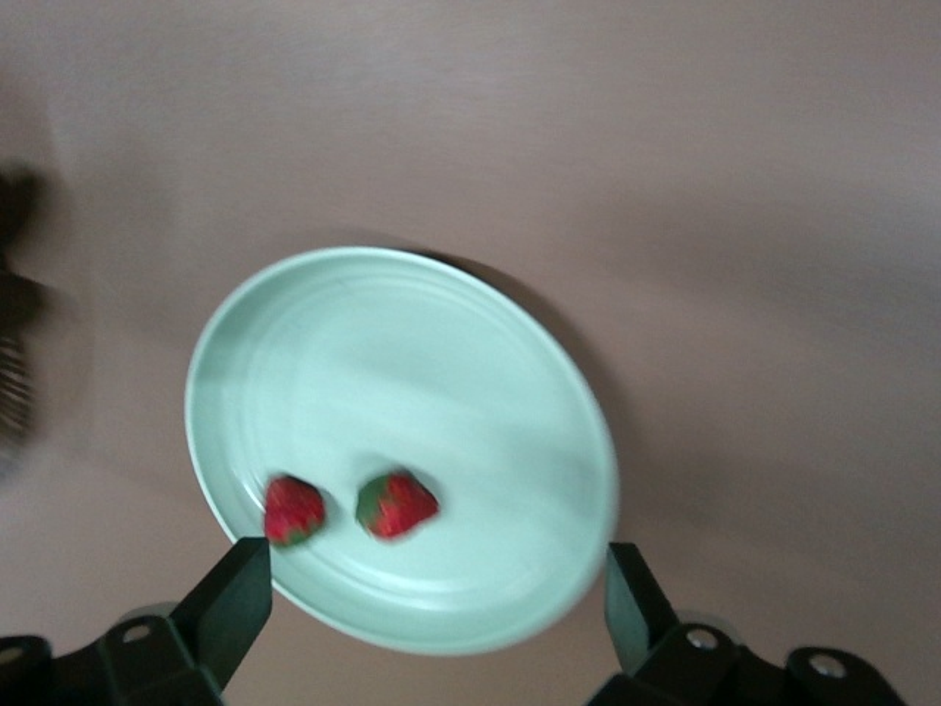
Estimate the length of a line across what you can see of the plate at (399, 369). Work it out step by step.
Physical size: about 20.0 cm
Edges: (238, 287), (565, 614)
Size in pixels = sqrt((565 - 238)^2 + (614 - 287)^2) = 462 px
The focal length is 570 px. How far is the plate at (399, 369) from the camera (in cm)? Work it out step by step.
Distance from the camera = focal length * physical size / size in pixels = 570 * 20.0 / 462 = 24.7 cm
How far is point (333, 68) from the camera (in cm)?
22.1
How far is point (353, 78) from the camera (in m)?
0.220
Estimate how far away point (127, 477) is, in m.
0.327
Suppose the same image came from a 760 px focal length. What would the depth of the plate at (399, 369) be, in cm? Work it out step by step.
Distance from the camera = focal length * physical size / size in pixels = 760 * 20.0 / 462 = 32.9 cm
